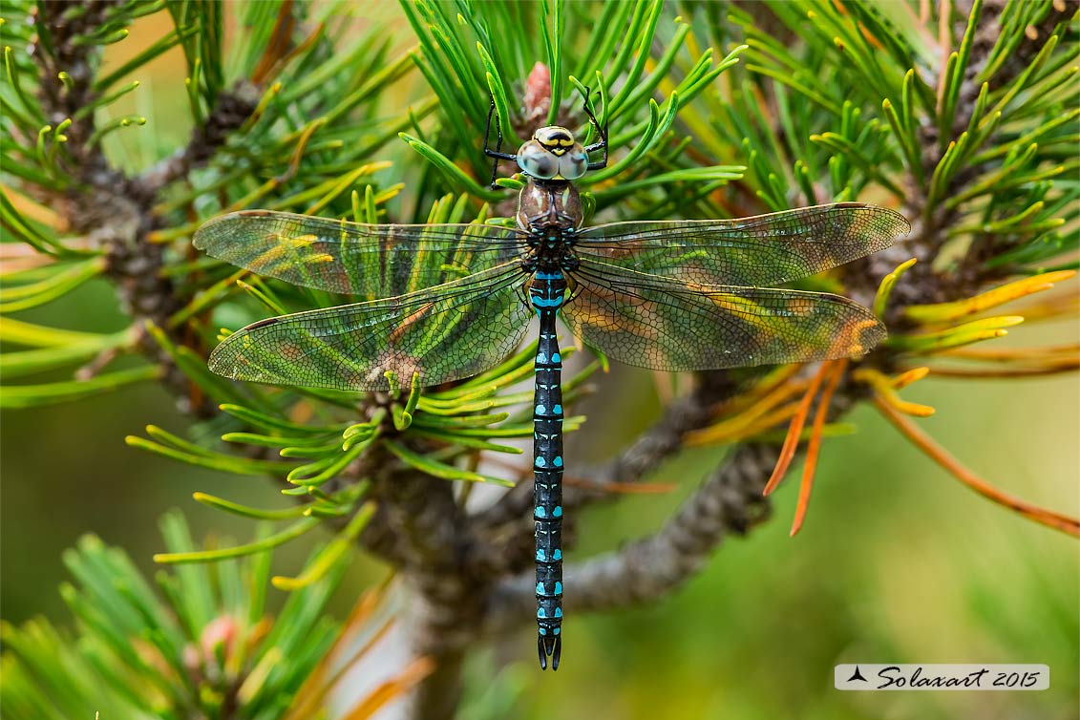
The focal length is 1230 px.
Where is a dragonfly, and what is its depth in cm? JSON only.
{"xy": [551, 282], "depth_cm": 16.9}
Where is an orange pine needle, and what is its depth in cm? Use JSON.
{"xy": [816, 443], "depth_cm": 15.7}
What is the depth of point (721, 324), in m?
0.173
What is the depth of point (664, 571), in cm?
18.6
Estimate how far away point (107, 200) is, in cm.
16.1
